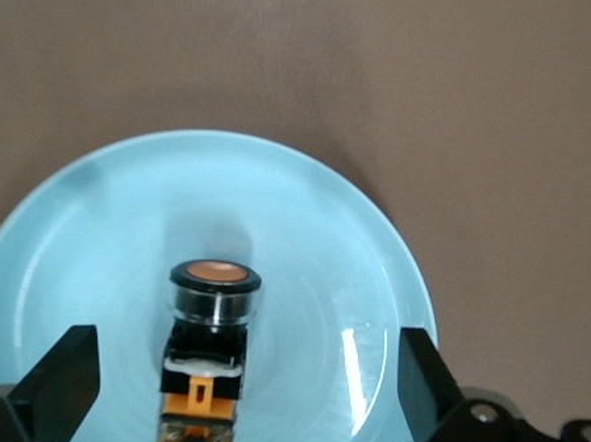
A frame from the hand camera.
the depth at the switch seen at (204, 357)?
Roughly 183 mm from the viewpoint.
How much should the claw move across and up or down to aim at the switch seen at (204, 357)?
17 mm left and 10 mm down should do it.
